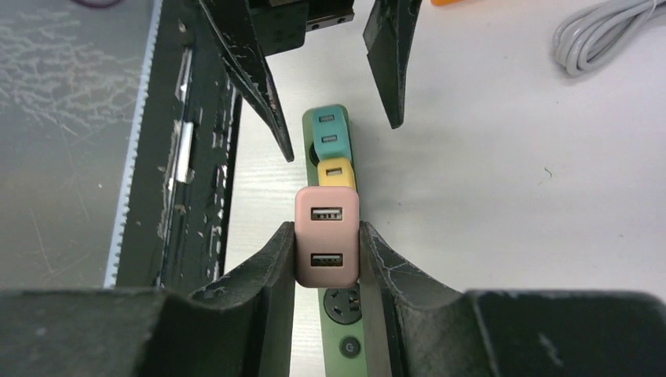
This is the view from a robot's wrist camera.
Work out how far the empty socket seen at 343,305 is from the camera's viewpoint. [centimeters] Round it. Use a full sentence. Measured from the camera, the empty socket seen at 343,305 is 28 centimeters away.
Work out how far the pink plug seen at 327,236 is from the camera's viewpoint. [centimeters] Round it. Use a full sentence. Measured from the camera, the pink plug seen at 327,236 is 13 centimeters away.
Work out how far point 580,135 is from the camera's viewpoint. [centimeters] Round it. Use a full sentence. Measured from the camera, point 580,135 is 31 centimeters away.
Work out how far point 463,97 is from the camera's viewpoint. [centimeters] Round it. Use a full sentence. Measured from the camera, point 463,97 is 34 centimeters away.
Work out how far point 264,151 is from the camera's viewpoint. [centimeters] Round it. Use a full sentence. Measured from the camera, point 264,151 is 36 centimeters away.
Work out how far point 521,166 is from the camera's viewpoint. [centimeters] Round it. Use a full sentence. Measured from the camera, point 521,166 is 31 centimeters away.
